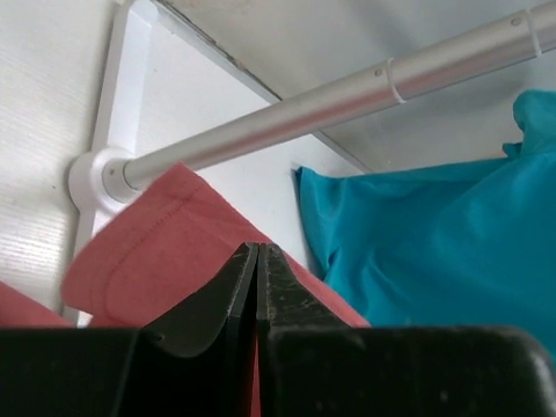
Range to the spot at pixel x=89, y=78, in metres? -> Close to 0.384 metres.
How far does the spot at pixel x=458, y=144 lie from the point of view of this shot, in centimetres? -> It's about 77.7 centimetres away.
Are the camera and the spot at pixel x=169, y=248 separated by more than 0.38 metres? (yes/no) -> No.
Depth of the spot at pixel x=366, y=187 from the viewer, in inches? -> 26.6 inches or so.
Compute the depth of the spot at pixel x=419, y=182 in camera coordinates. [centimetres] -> 66.2 centimetres from the camera.
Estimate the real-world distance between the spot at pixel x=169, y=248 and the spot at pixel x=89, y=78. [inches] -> ~10.2 inches
